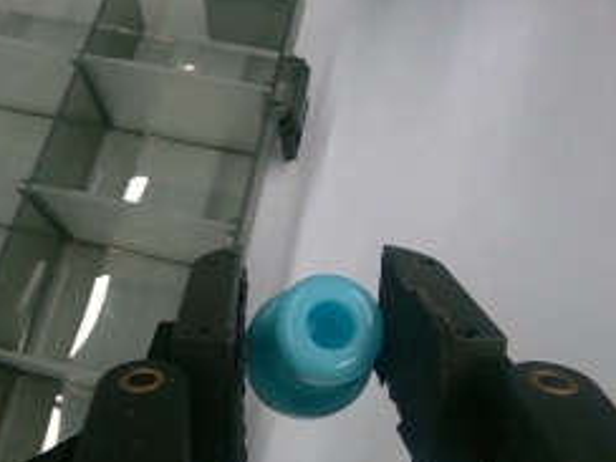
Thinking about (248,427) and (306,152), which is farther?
(306,152)

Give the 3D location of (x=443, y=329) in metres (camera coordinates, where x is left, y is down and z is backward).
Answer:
(-0.016, 0.012, -0.067)

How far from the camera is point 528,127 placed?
23.2cm

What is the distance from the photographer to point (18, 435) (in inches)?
6.54

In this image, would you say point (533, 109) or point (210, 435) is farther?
point (533, 109)

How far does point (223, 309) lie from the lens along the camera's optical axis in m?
0.073

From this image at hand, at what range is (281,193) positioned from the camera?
0.211 metres

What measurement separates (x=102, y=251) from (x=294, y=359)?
0.137 metres

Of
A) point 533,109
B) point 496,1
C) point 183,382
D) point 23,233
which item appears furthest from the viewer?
point 496,1

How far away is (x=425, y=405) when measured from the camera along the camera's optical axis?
0.070 m

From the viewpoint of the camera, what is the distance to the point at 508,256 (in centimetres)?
21.0

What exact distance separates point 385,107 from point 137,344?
5.31 inches

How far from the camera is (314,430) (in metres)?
0.179

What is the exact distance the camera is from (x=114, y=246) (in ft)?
0.623

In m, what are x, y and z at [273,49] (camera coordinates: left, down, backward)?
(0.015, -0.075, -0.229)

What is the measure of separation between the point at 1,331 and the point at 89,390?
0.036 m

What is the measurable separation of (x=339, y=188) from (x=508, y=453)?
0.519 feet
